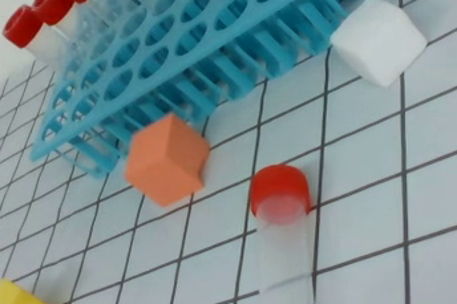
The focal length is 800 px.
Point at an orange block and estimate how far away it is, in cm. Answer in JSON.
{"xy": [169, 153], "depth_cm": 44.7}
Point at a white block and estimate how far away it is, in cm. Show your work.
Pixel: (379, 43)
Opposite edges: (351, 13), (406, 68)
Span in the image = √((406 − 351)² + (68 − 13)²) = 78 px
Actual span ≈ 3.9 cm
Distance from the camera = focal length × actual span ÷ span in the image = 800 × 3.9 ÷ 78 = 40.0 cm
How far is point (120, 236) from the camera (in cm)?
49.3
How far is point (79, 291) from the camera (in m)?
0.489
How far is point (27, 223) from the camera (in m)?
0.595
